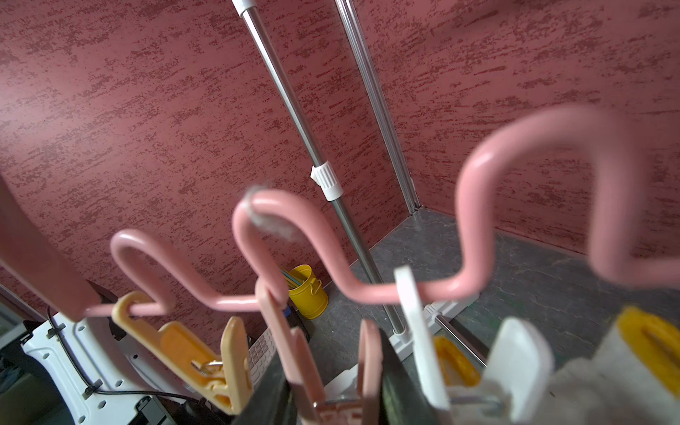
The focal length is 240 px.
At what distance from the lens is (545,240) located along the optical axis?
1.885 feet

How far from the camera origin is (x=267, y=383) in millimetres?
68

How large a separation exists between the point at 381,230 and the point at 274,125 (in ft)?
1.703

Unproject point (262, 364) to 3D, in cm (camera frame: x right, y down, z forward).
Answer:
(-19.3, 38.1, 62.3)

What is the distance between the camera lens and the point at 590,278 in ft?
1.498

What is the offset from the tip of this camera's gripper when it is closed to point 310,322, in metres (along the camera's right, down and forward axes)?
(-0.074, 0.258, 0.595)

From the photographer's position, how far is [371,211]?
88.2 cm

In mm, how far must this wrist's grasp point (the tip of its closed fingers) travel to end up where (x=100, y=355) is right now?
360

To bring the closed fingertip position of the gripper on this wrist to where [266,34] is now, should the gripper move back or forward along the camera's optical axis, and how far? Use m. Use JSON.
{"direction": "forward", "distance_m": 0.170}

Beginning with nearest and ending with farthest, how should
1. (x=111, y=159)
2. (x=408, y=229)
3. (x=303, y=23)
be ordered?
(x=111, y=159)
(x=303, y=23)
(x=408, y=229)

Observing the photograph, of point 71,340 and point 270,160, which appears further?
point 270,160

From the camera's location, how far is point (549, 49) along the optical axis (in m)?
0.379

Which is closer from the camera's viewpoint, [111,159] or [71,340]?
[71,340]

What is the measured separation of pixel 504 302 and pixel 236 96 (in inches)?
30.35

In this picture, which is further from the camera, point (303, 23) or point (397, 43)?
point (303, 23)

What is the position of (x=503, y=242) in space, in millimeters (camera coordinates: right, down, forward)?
(430, 83, 610)

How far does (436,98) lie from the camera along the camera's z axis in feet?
2.008

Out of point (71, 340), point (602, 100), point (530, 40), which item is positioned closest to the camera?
point (71, 340)

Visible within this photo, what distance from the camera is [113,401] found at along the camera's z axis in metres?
0.260

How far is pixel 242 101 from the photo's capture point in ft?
2.070

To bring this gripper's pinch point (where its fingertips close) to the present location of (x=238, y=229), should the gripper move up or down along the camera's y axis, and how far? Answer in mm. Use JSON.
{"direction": "up", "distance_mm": 44}

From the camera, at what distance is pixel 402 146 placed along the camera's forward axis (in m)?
0.831

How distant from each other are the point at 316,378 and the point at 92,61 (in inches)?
29.09

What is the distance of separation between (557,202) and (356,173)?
1.707 ft

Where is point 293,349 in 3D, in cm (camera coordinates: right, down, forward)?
(-1.4, 4.2, 7.6)

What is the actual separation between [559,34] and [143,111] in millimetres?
808

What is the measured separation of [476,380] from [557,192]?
58.2cm
